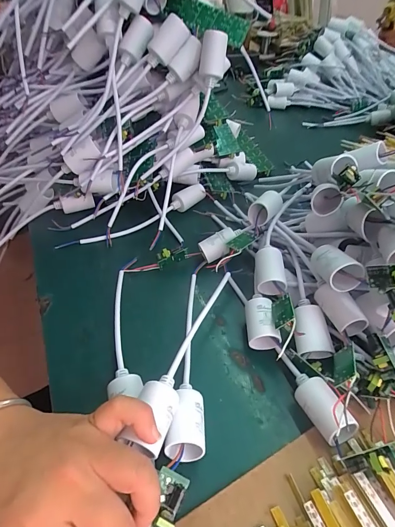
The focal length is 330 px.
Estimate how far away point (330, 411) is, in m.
0.242
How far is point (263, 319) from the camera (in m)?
0.299
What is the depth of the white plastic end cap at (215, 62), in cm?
36.6
